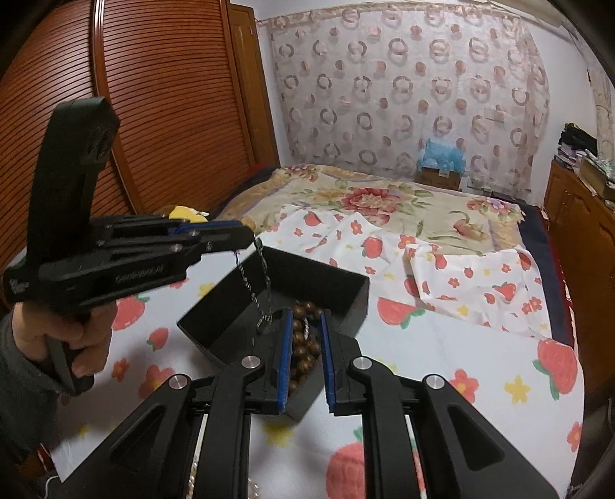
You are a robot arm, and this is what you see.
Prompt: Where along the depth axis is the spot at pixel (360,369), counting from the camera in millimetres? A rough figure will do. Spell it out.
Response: seventy-five millimetres

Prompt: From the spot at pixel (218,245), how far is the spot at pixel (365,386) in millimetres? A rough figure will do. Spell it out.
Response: one hundred twenty-five millimetres

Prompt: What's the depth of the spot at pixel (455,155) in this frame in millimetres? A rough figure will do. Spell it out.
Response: one thousand four hundred three millimetres

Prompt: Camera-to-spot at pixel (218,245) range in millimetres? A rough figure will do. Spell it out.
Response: one hundred fifty-one millimetres

